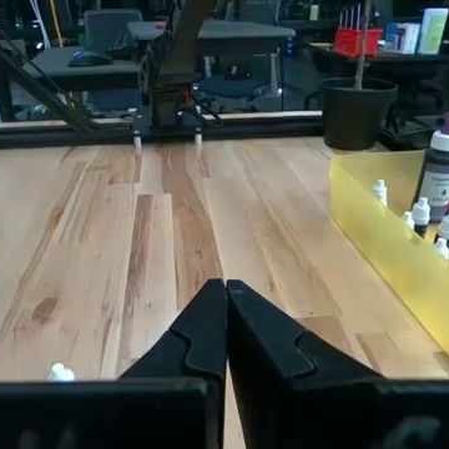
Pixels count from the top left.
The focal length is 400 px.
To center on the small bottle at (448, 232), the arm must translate right.
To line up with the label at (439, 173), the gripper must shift right.
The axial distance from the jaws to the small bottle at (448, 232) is ten inches.
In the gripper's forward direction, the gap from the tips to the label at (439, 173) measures thirteen inches.
